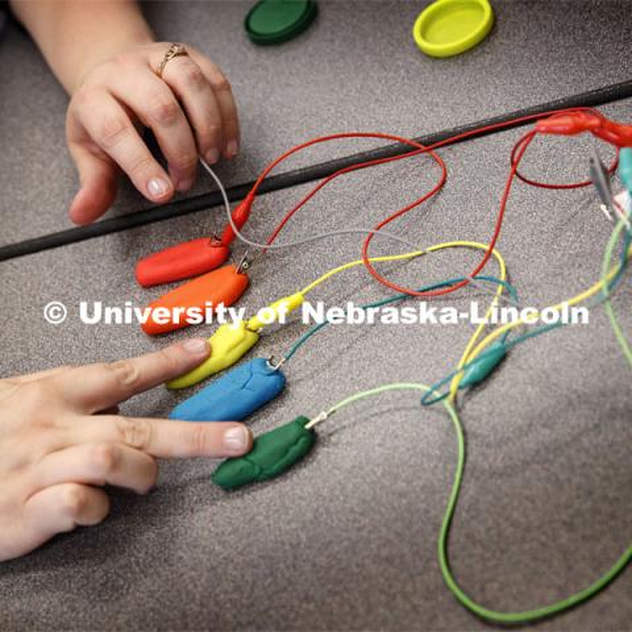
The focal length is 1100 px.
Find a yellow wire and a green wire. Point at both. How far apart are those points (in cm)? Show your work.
Yellow wire: pixel (410, 257), depth ≈ 51.1 cm
Green wire: pixel (394, 300), depth ≈ 49.9 cm
Gap across the image ≈ 2.2 cm
Depth gap = 51.1 - 49.9 = 1.2 cm
Straight-line distance = √(gap across the image² + depth gap²) = √(2.2² + 1.2²) = 2.5 cm
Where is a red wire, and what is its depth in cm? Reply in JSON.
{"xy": [436, 187], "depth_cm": 53.1}
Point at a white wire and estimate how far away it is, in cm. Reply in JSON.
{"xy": [295, 242], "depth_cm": 53.7}
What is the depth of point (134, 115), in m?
0.567
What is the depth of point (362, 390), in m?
0.478
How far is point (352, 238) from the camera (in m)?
0.530
